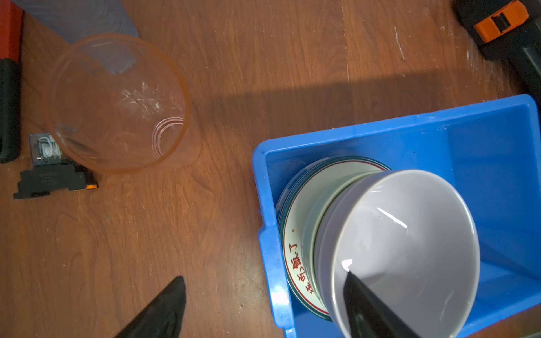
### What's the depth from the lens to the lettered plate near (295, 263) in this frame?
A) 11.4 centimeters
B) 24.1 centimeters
B)

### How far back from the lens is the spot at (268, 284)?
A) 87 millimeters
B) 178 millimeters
B)

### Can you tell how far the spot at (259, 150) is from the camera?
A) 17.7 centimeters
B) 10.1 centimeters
A)

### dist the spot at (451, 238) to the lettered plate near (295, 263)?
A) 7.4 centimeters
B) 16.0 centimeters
B)

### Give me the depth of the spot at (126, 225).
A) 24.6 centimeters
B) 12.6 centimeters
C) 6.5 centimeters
A)

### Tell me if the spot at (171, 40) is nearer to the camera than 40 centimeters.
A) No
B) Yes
B)

